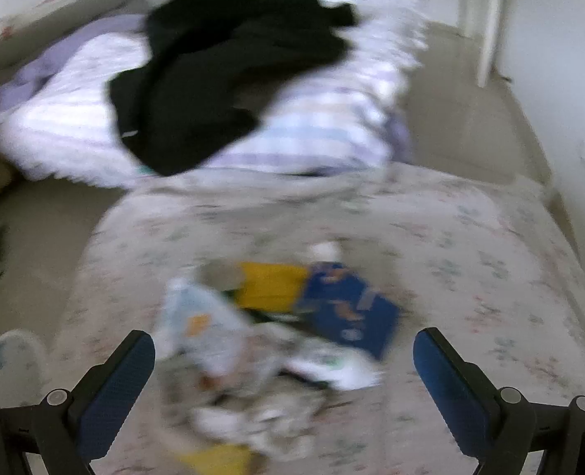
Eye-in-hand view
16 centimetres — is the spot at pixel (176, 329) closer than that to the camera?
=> no
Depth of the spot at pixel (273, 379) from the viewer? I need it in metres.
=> about 0.204 metres
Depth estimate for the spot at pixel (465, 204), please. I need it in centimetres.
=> about 34.9 centimetres
